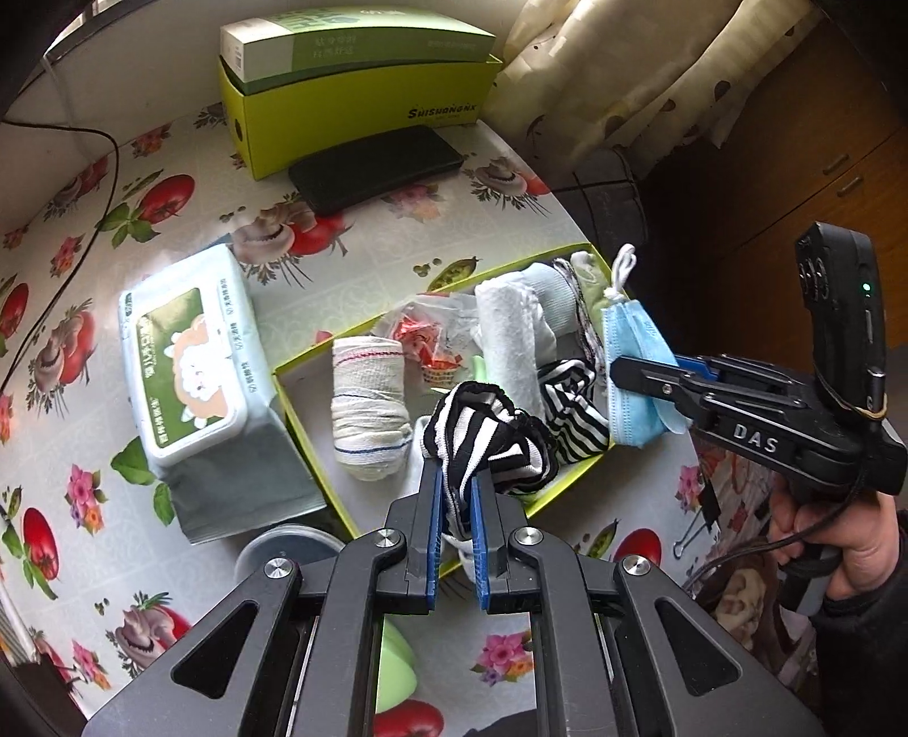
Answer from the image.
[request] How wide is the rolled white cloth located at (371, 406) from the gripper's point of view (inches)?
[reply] 1.7 in
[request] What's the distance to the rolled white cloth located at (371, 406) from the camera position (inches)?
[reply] 7.3 in
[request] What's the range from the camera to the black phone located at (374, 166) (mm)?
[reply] 276 mm
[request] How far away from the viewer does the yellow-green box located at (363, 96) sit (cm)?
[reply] 23.2 cm
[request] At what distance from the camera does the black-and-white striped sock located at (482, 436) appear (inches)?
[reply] 4.7 in
